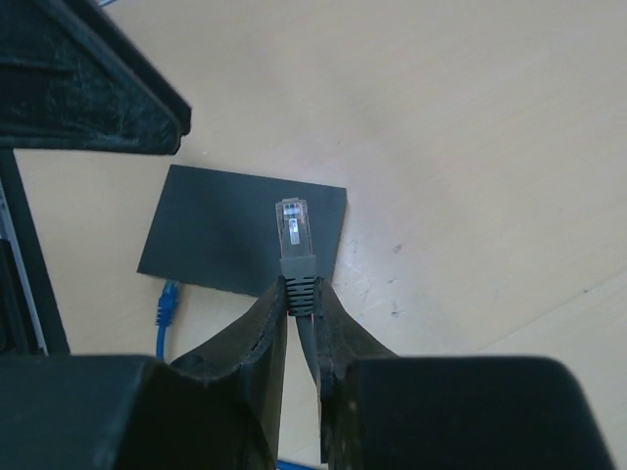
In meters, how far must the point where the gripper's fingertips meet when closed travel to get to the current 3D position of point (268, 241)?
0.167

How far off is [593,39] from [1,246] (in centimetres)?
58.7

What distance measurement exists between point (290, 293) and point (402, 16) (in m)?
0.359

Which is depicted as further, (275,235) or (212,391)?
(275,235)

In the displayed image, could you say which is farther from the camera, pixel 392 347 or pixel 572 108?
pixel 572 108

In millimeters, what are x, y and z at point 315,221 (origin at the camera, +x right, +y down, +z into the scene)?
(0, -13, 312)

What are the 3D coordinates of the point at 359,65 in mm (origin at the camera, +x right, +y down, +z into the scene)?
(43, -168, 376)

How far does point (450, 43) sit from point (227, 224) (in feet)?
0.897

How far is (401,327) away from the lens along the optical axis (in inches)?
11.98

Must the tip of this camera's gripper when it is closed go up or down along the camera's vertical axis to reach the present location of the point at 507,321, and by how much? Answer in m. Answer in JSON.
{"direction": "down", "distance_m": 0.045}

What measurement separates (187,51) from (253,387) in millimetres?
427

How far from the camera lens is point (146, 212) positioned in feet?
1.177

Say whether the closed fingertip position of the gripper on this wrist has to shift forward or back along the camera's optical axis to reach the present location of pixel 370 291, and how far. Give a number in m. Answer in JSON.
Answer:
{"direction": "forward", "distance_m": 0.166}

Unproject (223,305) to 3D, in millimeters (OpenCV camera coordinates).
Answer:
(-77, 57, 326)

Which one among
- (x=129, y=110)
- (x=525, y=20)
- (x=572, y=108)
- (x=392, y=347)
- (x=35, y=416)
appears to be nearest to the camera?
(x=35, y=416)

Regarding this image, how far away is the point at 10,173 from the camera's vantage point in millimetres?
391

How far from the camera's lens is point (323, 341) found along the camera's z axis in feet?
0.287

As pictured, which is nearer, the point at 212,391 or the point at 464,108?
the point at 212,391

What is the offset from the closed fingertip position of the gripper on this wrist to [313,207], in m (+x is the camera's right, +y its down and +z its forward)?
(0.004, -0.044, 0.166)

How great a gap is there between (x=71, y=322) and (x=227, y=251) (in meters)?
0.159

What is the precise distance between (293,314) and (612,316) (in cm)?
27.7

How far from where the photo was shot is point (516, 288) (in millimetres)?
302

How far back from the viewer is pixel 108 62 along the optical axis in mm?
120

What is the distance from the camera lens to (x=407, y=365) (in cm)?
3.5

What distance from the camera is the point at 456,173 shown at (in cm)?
33.4

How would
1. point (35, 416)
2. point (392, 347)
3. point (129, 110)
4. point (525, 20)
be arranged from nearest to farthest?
point (35, 416)
point (129, 110)
point (392, 347)
point (525, 20)

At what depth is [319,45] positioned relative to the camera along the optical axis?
38.7cm
